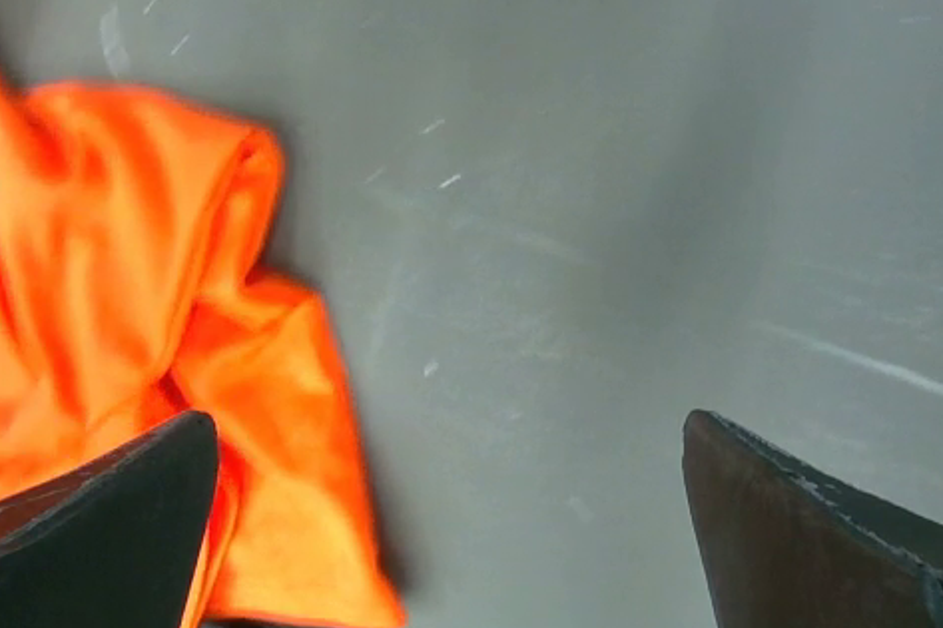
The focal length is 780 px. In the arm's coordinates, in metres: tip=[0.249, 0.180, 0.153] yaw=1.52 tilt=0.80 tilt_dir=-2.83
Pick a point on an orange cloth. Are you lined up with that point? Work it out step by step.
Orange cloth: at (44, 286)
Going straight down, the gripper lands at: (587, 328)
Offset right in the picture ~ -0.236 m
Offset up in the picture ~ 0.008 m
Picture right, in the arm's axes = (cos(yaw), sin(yaw)) = (cos(1.52), sin(1.52)) = (0.051, 0.999)
Picture up, in the arm's axes = (-sin(yaw), cos(yaw)) = (-0.999, 0.051)
Move = offset right * picture right + offset up * picture up = -0.236 * (0.051, 0.999) + 0.008 * (-0.999, 0.051) = (-0.020, -0.235) m
Target = tip + move = (0.249, 0.180) + (-0.020, -0.235) = (0.229, -0.055) m
Distance to move = sqrt((-0.020)**2 + (-0.235)**2) = 0.236 m
Lined up (within 0.02 m)? 0.236 >= 0.02, so no
